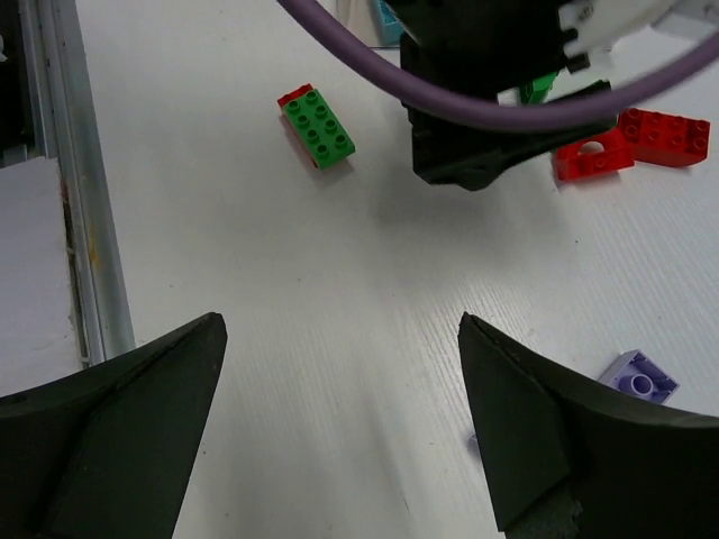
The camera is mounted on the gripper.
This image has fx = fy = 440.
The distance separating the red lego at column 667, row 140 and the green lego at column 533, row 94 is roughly 10.3 centimeters.
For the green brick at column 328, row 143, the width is 3.1 centimeters.
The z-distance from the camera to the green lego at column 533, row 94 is 33.7 centimeters.
